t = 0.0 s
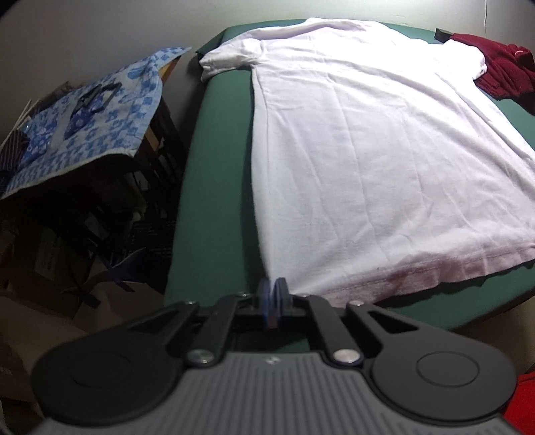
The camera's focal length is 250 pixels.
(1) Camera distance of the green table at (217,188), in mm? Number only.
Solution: 244
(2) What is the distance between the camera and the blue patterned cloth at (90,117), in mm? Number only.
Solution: 402
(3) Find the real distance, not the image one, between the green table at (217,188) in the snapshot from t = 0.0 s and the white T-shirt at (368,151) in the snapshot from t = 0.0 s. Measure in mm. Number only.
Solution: 160
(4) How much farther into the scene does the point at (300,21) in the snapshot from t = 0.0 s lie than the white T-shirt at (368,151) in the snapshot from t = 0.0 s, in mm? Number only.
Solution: 290
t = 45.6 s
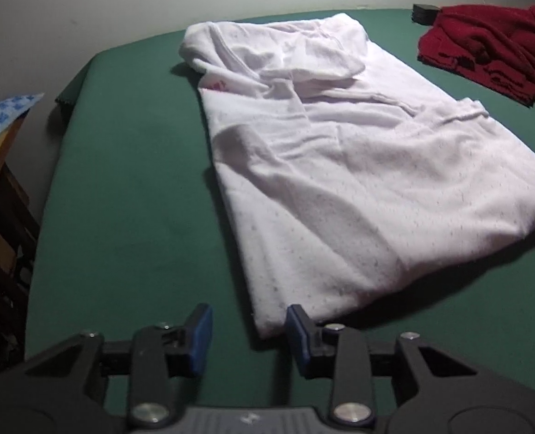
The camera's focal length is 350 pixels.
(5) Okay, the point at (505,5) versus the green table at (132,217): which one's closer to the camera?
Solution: green table at (132,217)
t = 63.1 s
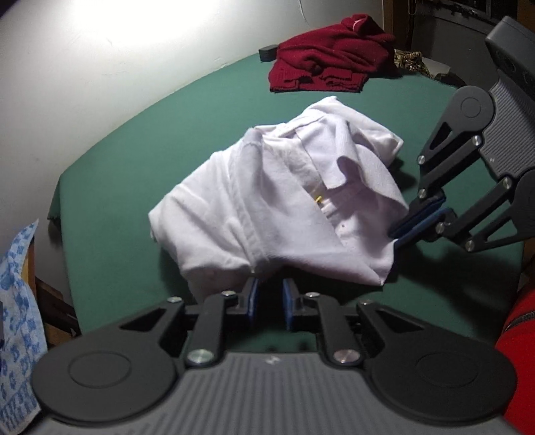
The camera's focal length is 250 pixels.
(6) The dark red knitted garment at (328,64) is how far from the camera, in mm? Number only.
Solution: 453
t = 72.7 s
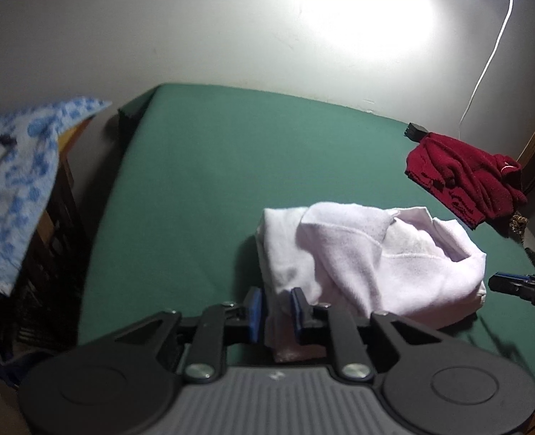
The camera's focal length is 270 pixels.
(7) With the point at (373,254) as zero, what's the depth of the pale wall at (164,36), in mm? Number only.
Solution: 261
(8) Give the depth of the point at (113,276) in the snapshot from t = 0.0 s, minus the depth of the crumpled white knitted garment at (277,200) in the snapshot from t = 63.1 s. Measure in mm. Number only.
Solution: 474
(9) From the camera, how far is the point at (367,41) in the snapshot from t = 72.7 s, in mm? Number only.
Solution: 534
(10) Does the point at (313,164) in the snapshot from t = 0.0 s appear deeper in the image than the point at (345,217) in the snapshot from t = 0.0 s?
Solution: yes
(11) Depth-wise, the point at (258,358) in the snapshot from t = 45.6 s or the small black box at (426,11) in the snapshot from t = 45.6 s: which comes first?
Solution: point at (258,358) in the snapshot from t = 45.6 s
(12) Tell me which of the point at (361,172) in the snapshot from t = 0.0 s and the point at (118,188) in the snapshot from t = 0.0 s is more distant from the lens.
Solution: point at (118,188) in the snapshot from t = 0.0 s
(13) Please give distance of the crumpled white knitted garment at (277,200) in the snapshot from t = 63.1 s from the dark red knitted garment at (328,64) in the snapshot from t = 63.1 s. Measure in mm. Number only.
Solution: 439
